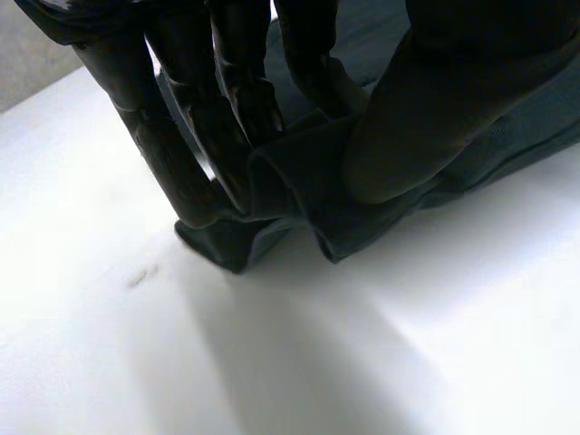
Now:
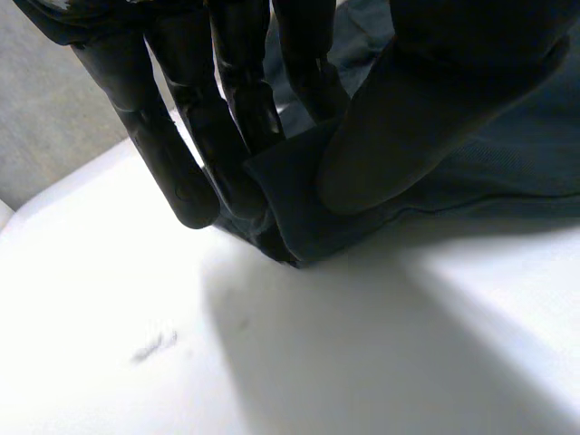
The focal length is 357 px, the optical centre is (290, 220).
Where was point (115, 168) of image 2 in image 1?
[40, 127]
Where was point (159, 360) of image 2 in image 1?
[148, 284]
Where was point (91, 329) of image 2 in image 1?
[81, 271]
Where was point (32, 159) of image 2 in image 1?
out of view
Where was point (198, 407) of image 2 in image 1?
[183, 305]
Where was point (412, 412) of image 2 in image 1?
[301, 289]
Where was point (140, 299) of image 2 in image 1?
[119, 247]
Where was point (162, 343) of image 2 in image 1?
[147, 273]
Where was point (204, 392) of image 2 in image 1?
[186, 297]
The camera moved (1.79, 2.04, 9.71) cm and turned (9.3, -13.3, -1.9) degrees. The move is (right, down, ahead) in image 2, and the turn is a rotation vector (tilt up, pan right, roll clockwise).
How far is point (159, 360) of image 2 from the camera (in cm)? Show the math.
Same point in image 1: (148, 284)
Lens distortion: small
Corrected for the turn = (148, 284) rotated by (-9.3, 13.3, 1.9) degrees = (231, 337)
Parallax in x = 231 - 159 = 72 px
Pixels from centre = 231 - 290 = -59 px
Depth = (focal length * move right - pixels from centre * move ahead) / parallax = (357 * 1.79 - (-59) * 9.71) / 72 = (639.03 - (-572.89)) / 72 = 1211.92 / 72 = 16.8 cm
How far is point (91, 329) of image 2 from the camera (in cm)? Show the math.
Same point in image 1: (81, 271)
Lens distortion: small
Corrected for the turn = (81, 271) rotated by (-9.3, 13.3, 1.9) degrees = (173, 319)
Parallax in x = 173 - 91 = 82 px
Pixels from centre = 173 - 290 = -117 px
Depth = (focal length * move right - pixels from centre * move ahead) / parallax = (357 * 1.79 - (-117) * 9.71) / 82 = (639.03 - (-1136.07)) / 82 = 1775.1 / 82 = 21.6 cm
